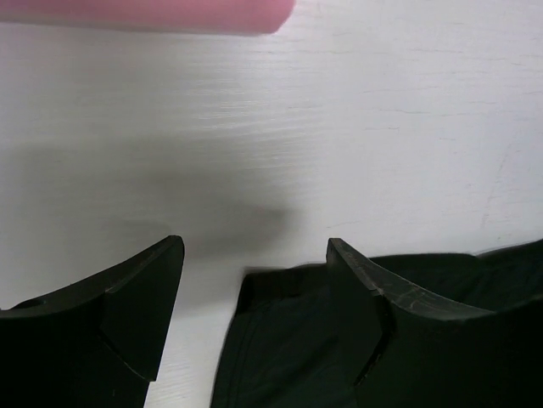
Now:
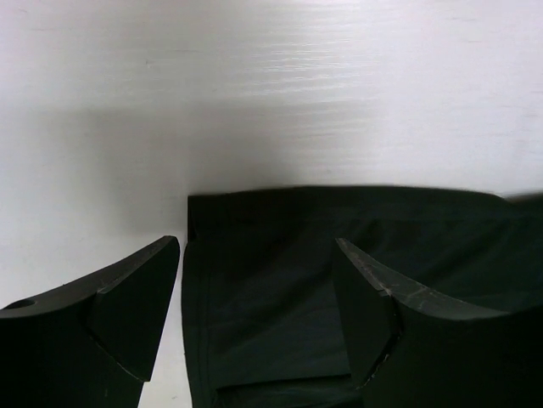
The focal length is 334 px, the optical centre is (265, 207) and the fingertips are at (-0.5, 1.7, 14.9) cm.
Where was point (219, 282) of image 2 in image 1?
[255, 352]
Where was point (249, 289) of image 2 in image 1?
[279, 355]
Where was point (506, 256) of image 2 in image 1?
[480, 300]
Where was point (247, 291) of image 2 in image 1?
[277, 358]
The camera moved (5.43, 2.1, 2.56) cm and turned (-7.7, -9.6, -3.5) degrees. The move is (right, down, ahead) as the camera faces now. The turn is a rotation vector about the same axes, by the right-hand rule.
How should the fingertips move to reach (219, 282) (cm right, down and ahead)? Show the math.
Match in image 1: (255, 352)
Lens distortion: small
With the camera's turn undone = (255, 352) rotated by (7.7, 9.6, 3.5) degrees = (303, 303)
Shift in x = 303 - 219 = 84 px
Pixels from centre = 303 - 265 = 38 px
Depth = (focal length * move right - pixels from centre * move ahead) / shift = (334 * 5.43 - 38 * 2.56) / 84 = (1813.62 - 97.28) / 84 = 1716.34 / 84 = 20.4 cm
Right of the camera = (x - centre x) * depth / focal length = (219 - 265) * 20.4 / 334 = -2.8 cm
Down from the camera = (y - centre y) * depth / focal length = (282 - 207) * 20.4 / 334 = 4.6 cm
Offset = (right, down, depth) - fingertips = (-2.8, 4.6, 20.4) - (-0.5, 1.7, 14.9) = (-2.3, 2.9, 5.5) cm
If I closed now, would that point be between the fingertips? no
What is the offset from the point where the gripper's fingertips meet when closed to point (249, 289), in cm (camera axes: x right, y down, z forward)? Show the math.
Match in image 1: (279, 355)
Lens distortion: small
With the camera's turn undone = (279, 355) rotated by (7.7, 9.6, 3.5) degrees = (326, 308)
Shift in x = 326 - 249 = 77 px
Pixels from centre = 326 - 265 = 61 px
Depth = (focal length * move right - pixels from centre * move ahead) / shift = (334 * 5.43 - 61 * 2.56) / 77 = (1813.62 - 156.16) / 77 = 1657.46 / 77 = 21.5 cm
Right of the camera = (x - centre x) * depth / focal length = (249 - 265) * 21.5 / 334 = -1.0 cm
Down from the camera = (y - centre y) * depth / focal length = (289 - 207) * 21.5 / 334 = 5.3 cm
Offset = (right, down, depth) - fingertips = (-1.0, 5.3, 21.5) - (-0.5, 1.7, 14.9) = (-0.5, 3.6, 6.6) cm
If I closed now, would that point be between the fingertips? no
